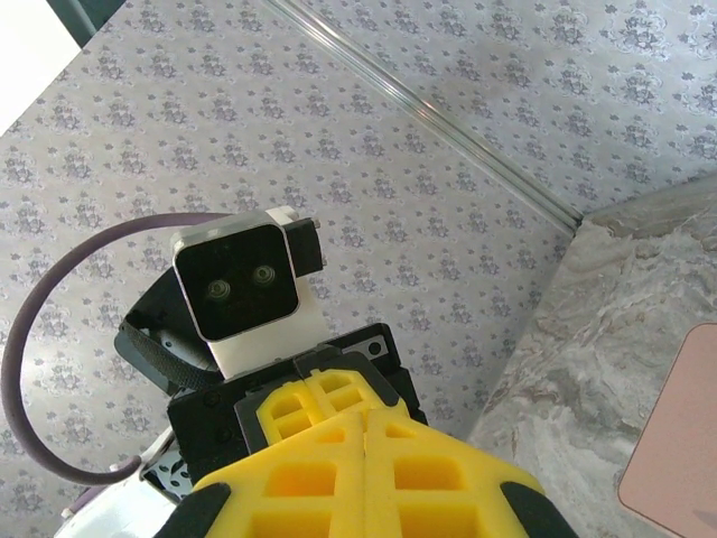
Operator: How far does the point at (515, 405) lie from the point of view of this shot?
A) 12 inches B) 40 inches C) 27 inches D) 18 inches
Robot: C)
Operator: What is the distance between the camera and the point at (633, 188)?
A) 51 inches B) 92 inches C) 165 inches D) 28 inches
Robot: D)
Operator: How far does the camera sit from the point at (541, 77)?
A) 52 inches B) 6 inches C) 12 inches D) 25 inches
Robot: D)
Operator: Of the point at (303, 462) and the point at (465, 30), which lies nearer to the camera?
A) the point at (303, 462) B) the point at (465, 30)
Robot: A)
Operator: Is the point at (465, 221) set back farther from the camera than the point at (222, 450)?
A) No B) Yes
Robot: B)
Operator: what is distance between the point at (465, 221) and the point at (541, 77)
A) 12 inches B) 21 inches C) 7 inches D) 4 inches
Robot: A)
